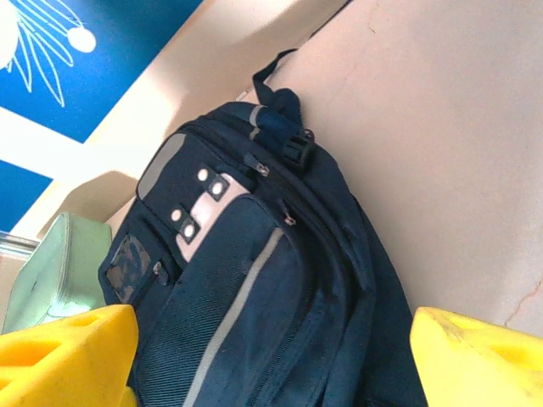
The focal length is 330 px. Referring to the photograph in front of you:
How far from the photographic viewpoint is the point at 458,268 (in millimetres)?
244

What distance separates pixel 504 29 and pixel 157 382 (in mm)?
451

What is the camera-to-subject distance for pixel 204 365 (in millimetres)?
289

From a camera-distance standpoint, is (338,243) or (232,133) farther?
(232,133)

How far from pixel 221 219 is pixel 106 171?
440 millimetres

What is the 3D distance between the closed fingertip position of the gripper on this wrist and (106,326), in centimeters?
4.3

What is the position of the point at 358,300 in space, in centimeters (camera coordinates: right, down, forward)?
(5.9, 6.4, 22.0)

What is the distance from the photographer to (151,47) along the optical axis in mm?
490

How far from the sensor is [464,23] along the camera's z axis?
31.3cm

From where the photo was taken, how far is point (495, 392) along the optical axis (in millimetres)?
61

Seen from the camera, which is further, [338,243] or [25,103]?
[25,103]

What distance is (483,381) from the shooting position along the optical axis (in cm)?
6.4

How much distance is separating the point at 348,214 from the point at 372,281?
5.0 cm

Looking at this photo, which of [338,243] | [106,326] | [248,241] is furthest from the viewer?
[248,241]

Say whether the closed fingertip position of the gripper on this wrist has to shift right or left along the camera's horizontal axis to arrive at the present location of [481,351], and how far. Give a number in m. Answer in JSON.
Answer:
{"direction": "right", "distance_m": 0.041}

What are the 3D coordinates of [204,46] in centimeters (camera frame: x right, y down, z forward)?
(-10.0, -23.8, 50.2)

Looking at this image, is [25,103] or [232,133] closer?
[232,133]

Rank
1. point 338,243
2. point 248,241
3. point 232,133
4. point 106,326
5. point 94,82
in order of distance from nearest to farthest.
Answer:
point 106,326 < point 338,243 < point 248,241 < point 232,133 < point 94,82

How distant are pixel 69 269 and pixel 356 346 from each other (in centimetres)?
53.5

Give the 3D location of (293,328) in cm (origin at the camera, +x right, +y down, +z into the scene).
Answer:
(1.7, 8.8, 23.5)

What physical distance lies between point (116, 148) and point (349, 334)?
1.890 feet

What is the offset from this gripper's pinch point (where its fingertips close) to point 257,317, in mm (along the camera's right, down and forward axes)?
(-11, 56, 169)

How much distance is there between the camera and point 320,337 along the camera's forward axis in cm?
22.3

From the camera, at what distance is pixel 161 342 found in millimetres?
341

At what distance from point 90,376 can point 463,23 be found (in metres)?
0.390

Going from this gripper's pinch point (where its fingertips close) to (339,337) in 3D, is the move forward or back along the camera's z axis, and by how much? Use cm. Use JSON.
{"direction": "forward", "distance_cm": 12.0}

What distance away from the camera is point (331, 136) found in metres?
0.376
